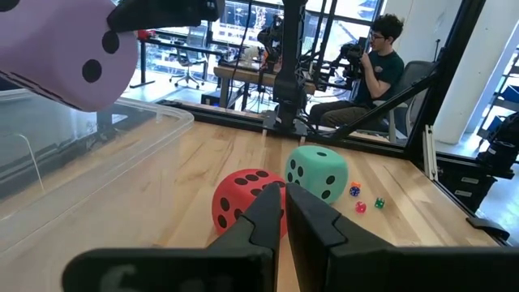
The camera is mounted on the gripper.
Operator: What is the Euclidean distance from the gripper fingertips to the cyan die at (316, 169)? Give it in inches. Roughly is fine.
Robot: The cyan die at (316, 169) sits 12 in from the gripper's fingertips.
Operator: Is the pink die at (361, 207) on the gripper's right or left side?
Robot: From the hand's current position, the pink die at (361, 207) is to the right.
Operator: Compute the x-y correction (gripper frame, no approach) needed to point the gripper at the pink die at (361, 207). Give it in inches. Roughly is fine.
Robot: The in-plane displacement from the gripper axis to the pink die at (361, 207) amounts to 6 in right and 8 in down.
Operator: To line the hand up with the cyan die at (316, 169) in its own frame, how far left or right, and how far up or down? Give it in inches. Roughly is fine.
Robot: To line the gripper up with the cyan die at (316, 169) in its own frame, it should move 3 in right and 5 in down.
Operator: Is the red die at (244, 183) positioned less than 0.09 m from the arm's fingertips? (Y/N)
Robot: N
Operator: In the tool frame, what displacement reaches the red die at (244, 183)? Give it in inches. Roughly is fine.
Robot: The TCP reaches the red die at (244, 183) after a tool-frame translation of 1 in left, 4 in down and 7 in forward.
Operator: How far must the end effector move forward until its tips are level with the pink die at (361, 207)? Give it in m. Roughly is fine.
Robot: Projected onto the approach axis, the distance from the fingertips to the pink die at (361, 207) comes to 0.29 m.
